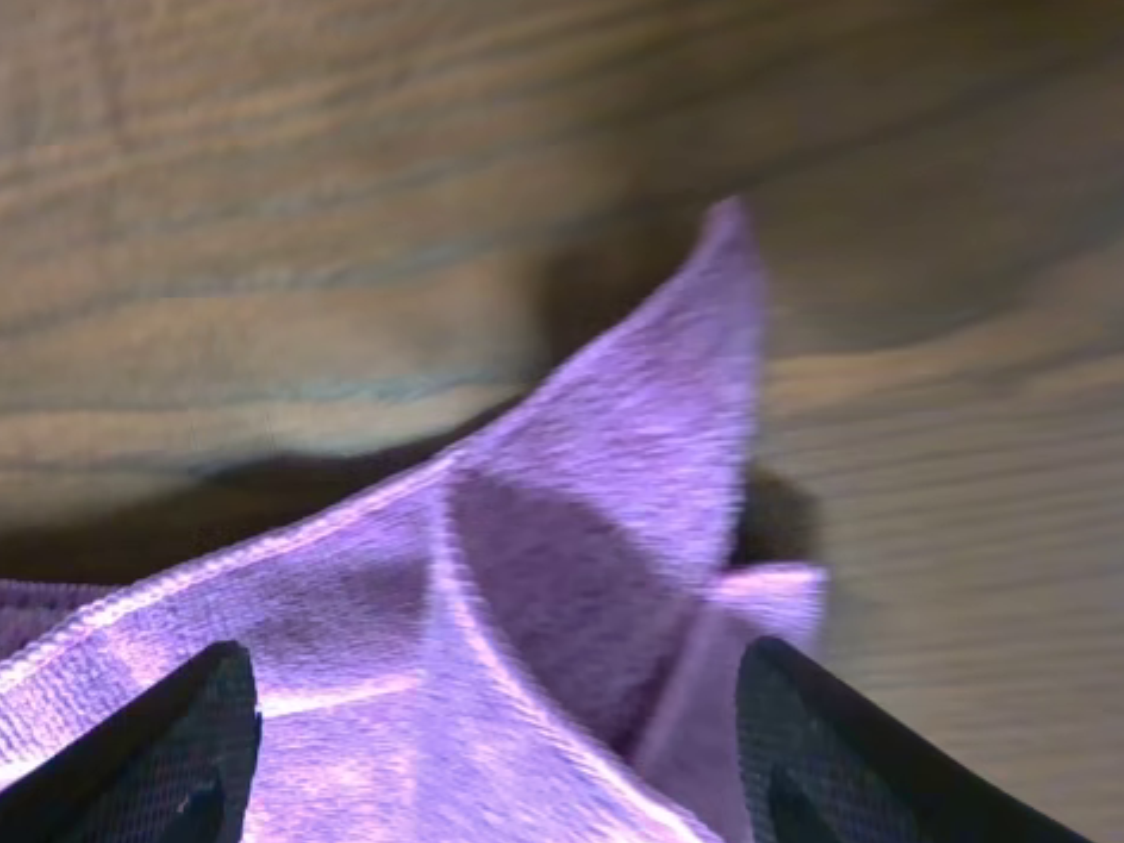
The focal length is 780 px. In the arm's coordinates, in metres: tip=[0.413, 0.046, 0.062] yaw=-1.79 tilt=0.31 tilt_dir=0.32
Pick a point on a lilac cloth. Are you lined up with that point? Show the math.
Lilac cloth: at (527, 591)
Spot straight below the gripper: (525, 577)
Error right in the image ≈ 0.001 m
Error up in the image ≈ -0.003 m
Image right, in the arm's axes = (cos(yaw), sin(yaw)) = (cos(-1.79), sin(-1.79)) = (-0.217, -0.976)
Image up, in the arm's axes = (-sin(yaw), cos(yaw)) = (0.976, -0.217)
Move = error right × image right + error up × image up = 0.001 × (-0.217, -0.976) + (-0.003) × (0.976, -0.217) = (-0.003, 0.000) m
New position = tip + move = (0.413, 0.046) + (-0.003, 0.000) = (0.410, 0.046) m
Length of the move = √((-0.003)² + 0.000²) = 0.003 m
Lined up (within 0.02 m)? 0.003 < 0.02, so yes
